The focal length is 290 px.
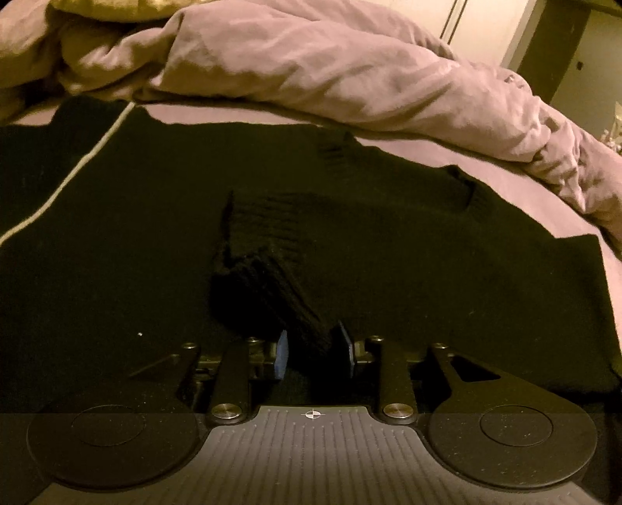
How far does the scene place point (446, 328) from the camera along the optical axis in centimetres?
16.5

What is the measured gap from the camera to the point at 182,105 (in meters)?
0.310

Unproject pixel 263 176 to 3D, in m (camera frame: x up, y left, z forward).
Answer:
(0.062, 0.037, 0.217)

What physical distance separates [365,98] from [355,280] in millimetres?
266

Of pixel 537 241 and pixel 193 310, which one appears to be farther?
pixel 537 241

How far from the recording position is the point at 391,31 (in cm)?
50.3

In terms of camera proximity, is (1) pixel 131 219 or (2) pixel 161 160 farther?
(2) pixel 161 160

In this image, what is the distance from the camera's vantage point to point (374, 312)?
162mm

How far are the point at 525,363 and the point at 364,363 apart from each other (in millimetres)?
150

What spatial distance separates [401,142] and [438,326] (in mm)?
280

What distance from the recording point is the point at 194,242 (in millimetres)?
162

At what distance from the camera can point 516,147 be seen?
382mm

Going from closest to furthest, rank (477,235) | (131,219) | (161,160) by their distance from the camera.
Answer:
(131,219), (161,160), (477,235)

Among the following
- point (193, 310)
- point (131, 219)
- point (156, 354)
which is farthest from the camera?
point (131, 219)

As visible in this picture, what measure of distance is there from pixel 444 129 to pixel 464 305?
295 mm

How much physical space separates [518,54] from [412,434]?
4090mm

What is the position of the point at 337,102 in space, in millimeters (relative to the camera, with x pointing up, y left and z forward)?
(192, -33, 327)

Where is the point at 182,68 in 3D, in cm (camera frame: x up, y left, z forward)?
(23.1, 16.0, 27.9)

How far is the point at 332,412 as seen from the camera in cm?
6.2

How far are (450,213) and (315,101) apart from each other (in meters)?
0.211

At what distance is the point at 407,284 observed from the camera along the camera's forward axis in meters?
0.181

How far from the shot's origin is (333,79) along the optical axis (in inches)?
12.12

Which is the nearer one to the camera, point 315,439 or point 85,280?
point 315,439
